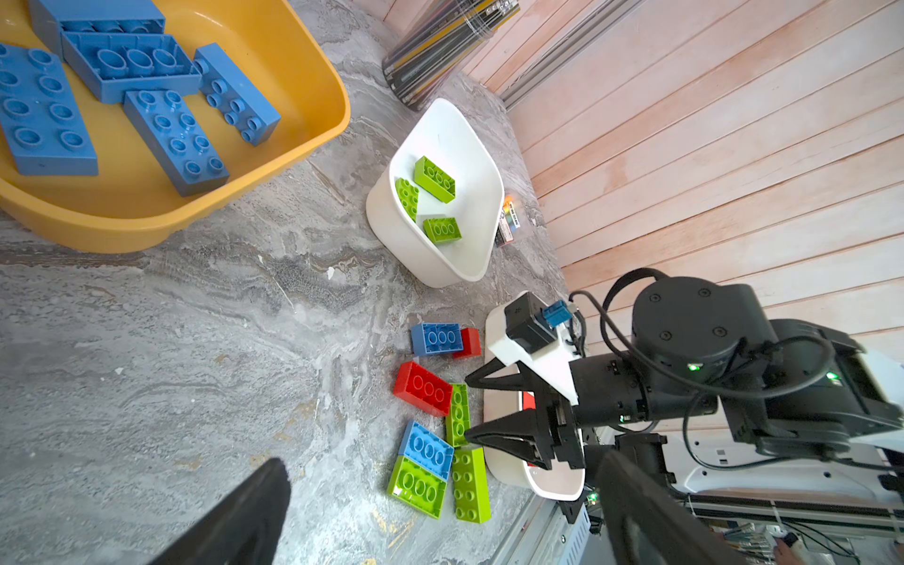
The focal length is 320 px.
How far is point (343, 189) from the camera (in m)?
0.351
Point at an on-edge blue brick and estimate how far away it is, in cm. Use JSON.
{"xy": [158, 112], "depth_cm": 22.2}
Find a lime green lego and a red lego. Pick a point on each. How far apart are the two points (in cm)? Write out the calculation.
Lime green lego: pixel (415, 485), depth ≈ 30.0 cm
Red lego: pixel (422, 389), depth ≈ 32.8 cm
Gap across the image ≈ 7.7 cm
Depth gap = 32.8 - 30.0 = 2.8 cm
Straight-line distance = √(gap across the image² + depth gap²) = √(7.7² + 2.8²) = 8.2 cm
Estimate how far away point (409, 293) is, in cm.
38.0
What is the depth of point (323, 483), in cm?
25.4
